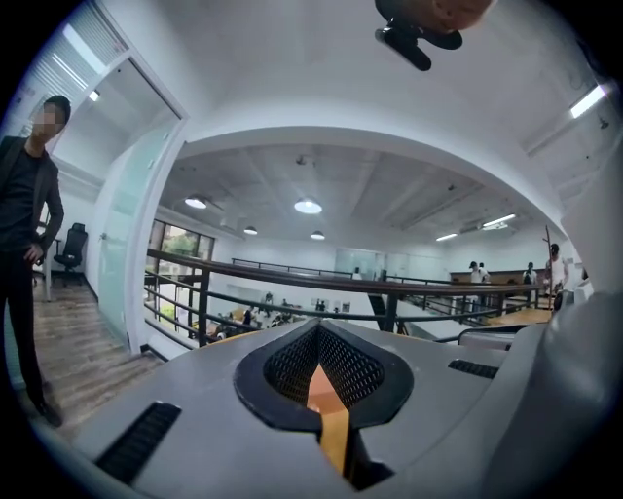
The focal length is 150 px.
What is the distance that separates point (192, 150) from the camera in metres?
1.159

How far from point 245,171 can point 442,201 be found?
233.27 inches

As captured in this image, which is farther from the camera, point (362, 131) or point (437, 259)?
point (437, 259)

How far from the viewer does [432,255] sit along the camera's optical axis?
231.39 inches

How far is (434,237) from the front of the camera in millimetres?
5910

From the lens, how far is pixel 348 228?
6.123 metres

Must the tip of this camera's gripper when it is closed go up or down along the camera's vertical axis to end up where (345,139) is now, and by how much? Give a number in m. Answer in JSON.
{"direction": "up", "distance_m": 0.966}

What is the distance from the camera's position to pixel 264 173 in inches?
141.02

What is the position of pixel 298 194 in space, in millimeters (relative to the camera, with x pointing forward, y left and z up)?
(4477, 549, 1724)

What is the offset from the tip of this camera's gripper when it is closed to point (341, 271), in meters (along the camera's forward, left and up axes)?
(6.076, -1.073, -0.899)

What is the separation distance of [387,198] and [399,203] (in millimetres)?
516

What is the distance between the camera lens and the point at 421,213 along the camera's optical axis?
187.54 inches

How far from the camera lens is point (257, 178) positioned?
370.4 centimetres

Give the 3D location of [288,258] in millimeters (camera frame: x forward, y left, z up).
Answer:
(6180, 1150, -411)

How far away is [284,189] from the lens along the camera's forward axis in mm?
4266

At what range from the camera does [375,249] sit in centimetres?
601.9

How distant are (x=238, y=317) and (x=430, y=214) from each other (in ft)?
28.472

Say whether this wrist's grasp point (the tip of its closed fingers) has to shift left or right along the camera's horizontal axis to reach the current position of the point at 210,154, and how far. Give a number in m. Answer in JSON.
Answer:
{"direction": "left", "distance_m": 2.442}

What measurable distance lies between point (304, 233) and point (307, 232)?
130mm

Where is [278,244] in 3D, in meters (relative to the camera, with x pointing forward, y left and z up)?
(6.231, 1.584, 0.212)

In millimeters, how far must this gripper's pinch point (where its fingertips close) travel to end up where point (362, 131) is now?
1332

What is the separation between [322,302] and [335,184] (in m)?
4.430

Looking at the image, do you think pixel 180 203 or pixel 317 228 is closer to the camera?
pixel 180 203

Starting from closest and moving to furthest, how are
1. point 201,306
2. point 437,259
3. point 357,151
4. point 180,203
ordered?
point 201,306 < point 357,151 < point 180,203 < point 437,259

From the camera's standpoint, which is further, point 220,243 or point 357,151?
point 220,243

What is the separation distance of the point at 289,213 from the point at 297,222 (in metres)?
0.525

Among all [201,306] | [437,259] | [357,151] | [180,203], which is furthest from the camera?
[437,259]
